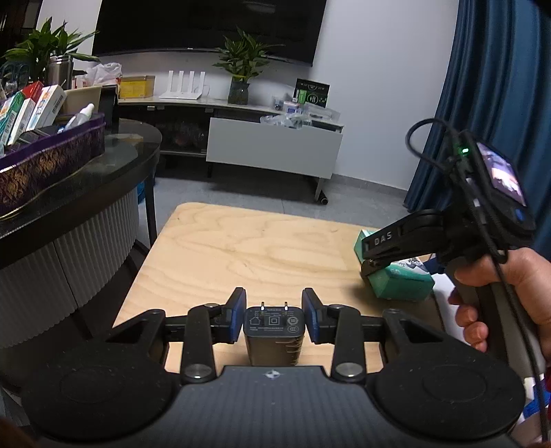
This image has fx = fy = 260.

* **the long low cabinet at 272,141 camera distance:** 1.11m
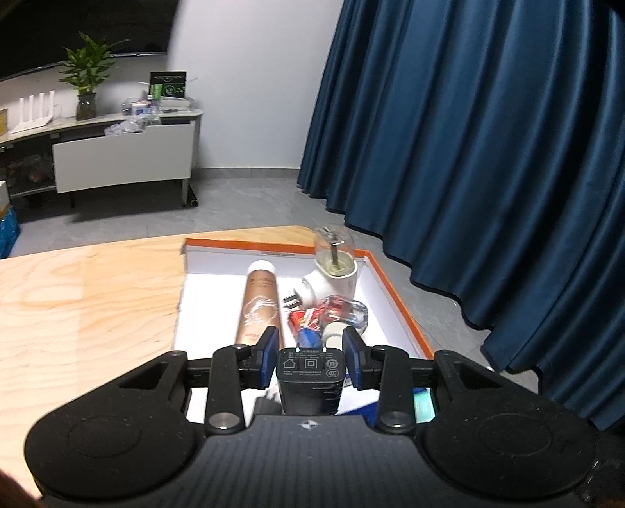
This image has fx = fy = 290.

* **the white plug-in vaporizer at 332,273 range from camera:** 0.31m
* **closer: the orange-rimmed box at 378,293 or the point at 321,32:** the orange-rimmed box at 378,293
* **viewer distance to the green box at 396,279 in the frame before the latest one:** 0.24m
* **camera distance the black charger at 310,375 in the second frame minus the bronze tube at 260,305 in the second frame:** -0.17m
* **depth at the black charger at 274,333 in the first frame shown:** 0.11m
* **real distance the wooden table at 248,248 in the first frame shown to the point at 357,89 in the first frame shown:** 1.53m
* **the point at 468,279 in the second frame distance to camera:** 1.02m
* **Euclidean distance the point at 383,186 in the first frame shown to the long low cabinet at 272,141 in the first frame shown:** 1.06m
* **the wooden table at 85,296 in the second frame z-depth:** 0.26m
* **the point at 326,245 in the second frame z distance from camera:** 0.31m
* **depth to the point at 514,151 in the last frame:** 0.76m
